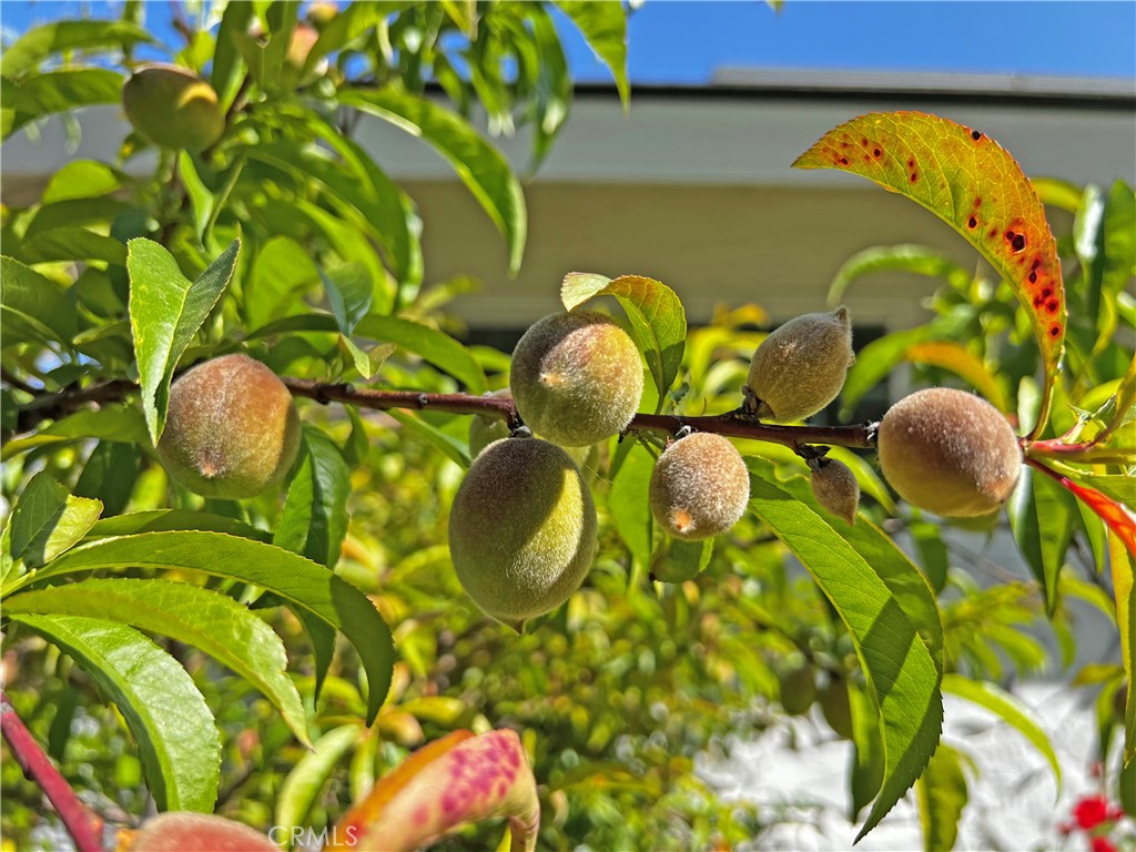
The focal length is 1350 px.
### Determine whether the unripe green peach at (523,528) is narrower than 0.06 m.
Yes

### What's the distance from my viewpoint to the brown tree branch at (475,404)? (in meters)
Approx. 0.297 m

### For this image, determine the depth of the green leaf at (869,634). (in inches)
Approx. 11.1 in

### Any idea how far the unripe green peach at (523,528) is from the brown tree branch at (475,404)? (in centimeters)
Approx. 4.1 cm

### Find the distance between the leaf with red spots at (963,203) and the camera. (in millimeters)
Approx. 270 mm

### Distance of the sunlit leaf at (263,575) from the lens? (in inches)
Approx. 10.8 in

